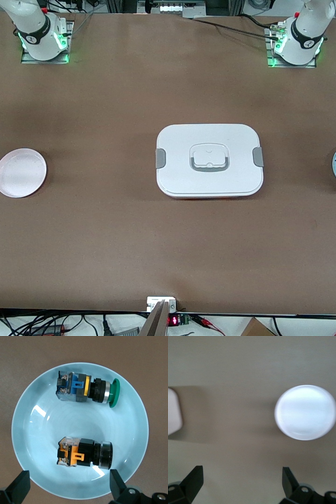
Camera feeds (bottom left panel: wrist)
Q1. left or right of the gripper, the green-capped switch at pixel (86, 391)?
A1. Right

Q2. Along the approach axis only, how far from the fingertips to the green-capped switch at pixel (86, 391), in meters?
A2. Roughly 0.008 m

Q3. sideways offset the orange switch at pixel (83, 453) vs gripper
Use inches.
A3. 0.6 in to the right

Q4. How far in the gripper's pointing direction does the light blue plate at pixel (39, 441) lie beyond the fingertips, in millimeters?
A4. Roughly 36 mm

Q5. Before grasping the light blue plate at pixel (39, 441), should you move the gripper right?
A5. No

